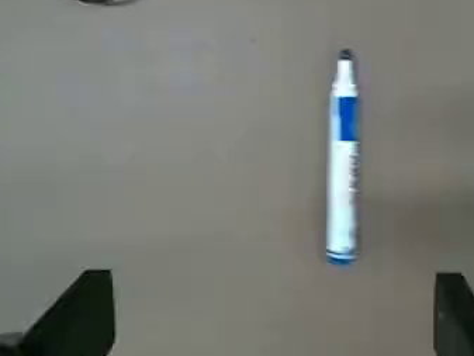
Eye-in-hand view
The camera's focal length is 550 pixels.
How far to the side of the end effector does the marker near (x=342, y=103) lie in inches? No need to be exact. Answer in a sentence.
The horizontal offset in the image from the tool tip to the marker is 1 inch to the right.

How far ahead of the fingertips, along the gripper's axis, is the marker in inches? No need to be exact. Answer in a sentence.
In the gripper's forward direction, the gap from the tips to the marker measures 8 inches.

Point the gripper at the marker: going by the camera picture, up or down? Answer in a sentence.
Pointing the TCP at the marker means moving it in the image up.

